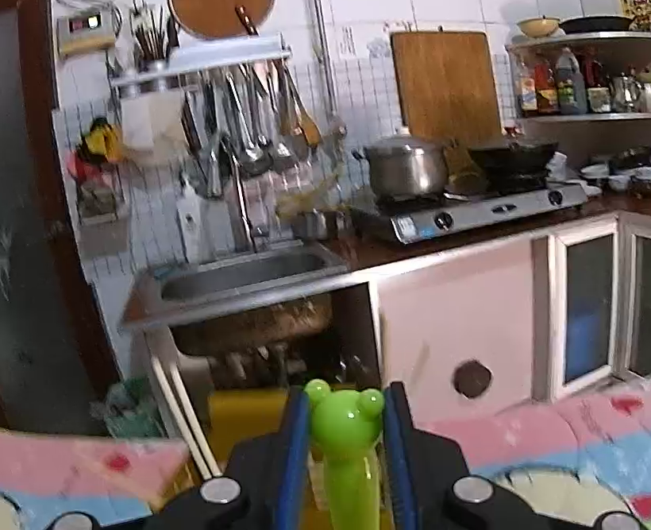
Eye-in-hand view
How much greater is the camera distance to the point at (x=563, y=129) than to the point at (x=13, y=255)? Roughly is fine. 0.4 m
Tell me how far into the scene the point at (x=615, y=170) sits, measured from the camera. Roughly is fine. 1.8 m
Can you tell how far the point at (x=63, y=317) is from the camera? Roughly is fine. 1.6 m
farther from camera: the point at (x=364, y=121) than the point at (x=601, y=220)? yes
